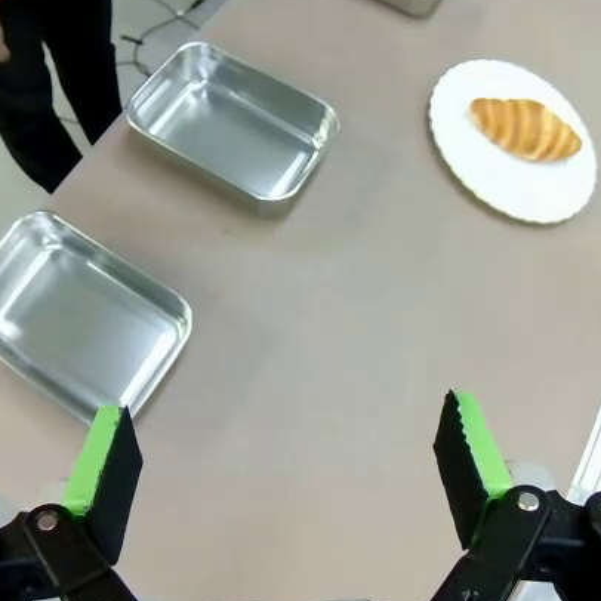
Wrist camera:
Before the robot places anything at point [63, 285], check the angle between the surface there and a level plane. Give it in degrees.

6 degrees

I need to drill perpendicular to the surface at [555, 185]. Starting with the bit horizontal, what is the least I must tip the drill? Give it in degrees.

83 degrees

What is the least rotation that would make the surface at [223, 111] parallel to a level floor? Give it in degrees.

2 degrees

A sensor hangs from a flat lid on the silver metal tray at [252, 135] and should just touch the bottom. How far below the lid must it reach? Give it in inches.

2.0 inches

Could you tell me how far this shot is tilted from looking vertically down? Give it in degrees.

18 degrees

